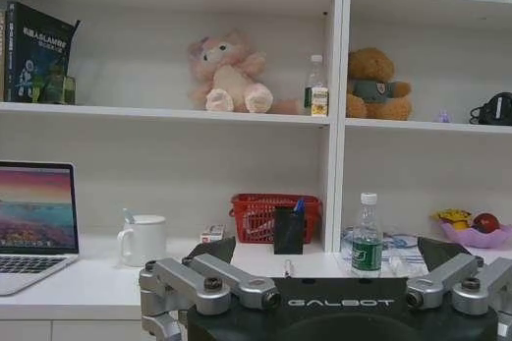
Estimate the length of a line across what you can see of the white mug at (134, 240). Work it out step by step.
Physical size ~ 9.9 cm
Edges: (117, 240), (166, 240)
Apparent size = 166 - 117 = 49 px
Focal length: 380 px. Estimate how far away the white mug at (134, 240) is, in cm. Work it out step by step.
Depth = focal length * physical size / apparent size = 380 * 9.9 / 49 = 76.8 cm
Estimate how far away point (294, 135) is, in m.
1.20
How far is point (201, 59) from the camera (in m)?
1.10
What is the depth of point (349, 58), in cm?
115.7
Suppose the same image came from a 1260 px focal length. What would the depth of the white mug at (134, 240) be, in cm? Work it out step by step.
Depth = focal length * physical size / apparent size = 1260 * 9.9 / 49 = 254.6 cm
